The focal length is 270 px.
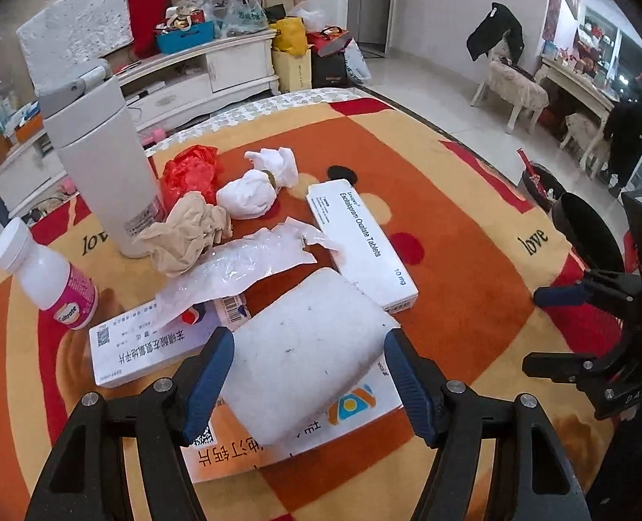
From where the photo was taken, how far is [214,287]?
147mm

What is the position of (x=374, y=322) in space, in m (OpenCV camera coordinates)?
(0.026, 0.029, 0.123)

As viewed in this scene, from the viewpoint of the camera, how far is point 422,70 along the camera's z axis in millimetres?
2283

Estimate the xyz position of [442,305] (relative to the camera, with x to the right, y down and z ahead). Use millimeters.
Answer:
(90, 33, 184)

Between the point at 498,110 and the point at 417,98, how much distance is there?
3.101 feet

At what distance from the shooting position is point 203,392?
75mm

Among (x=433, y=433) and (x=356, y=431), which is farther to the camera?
(x=356, y=431)

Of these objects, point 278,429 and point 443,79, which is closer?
point 278,429

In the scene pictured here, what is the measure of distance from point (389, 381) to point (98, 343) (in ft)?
0.648

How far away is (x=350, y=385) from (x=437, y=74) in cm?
324.3

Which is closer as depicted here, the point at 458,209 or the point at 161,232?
the point at 161,232

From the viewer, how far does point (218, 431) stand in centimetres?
12.3

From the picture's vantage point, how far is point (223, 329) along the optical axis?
10.7 cm

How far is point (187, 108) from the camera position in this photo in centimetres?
122.5

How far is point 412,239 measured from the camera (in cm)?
21.8

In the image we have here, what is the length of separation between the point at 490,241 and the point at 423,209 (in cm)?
7.4

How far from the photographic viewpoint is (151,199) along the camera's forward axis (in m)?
0.184

